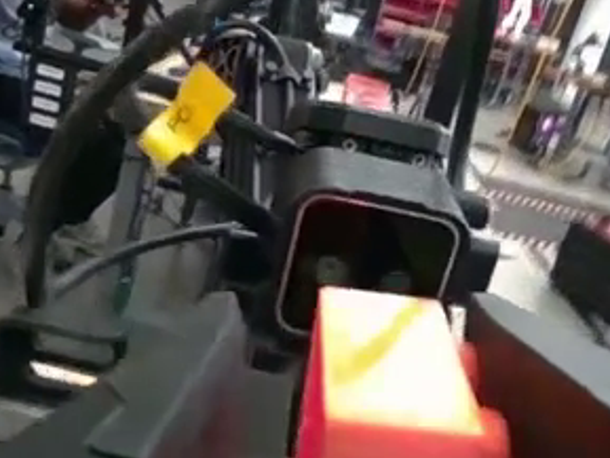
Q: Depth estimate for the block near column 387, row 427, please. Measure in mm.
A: Approximately 79 millimeters.
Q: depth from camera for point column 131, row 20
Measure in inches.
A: The camera is 72.3 inches from point column 131, row 20.
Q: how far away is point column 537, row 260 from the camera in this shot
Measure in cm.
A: Looks like 371.3 centimeters.
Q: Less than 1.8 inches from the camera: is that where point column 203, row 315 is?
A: No.
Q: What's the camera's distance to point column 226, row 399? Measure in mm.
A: The camera is 96 millimeters from point column 226, row 399.
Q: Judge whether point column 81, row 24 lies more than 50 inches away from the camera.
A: Yes.
